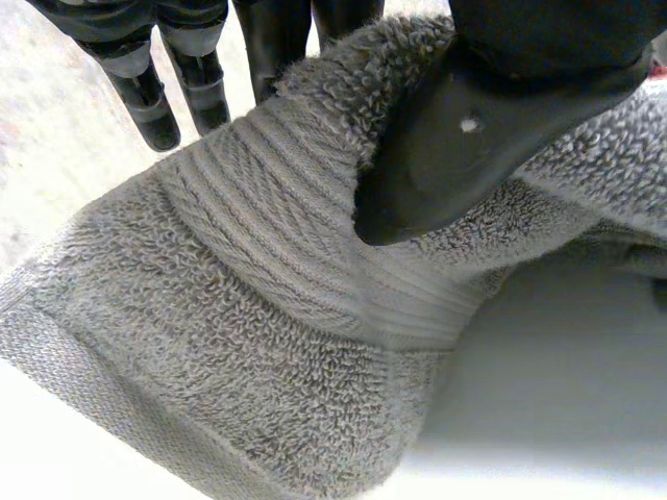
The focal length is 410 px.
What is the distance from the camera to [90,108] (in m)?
0.566

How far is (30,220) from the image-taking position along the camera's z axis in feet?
1.786

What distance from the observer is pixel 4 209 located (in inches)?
20.67

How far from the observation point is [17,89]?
513mm

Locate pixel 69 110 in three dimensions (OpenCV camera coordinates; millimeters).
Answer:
(-360, -194, 550)

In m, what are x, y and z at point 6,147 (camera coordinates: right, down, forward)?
(-0.417, -0.135, 0.516)

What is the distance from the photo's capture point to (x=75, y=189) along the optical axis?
1.874 ft

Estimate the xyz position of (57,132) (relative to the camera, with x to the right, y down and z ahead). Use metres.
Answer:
(-0.373, -0.163, 0.547)

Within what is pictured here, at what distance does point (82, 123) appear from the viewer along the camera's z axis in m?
0.563

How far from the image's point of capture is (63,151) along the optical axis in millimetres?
554

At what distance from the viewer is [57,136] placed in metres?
0.548

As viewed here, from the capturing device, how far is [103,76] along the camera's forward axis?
569mm
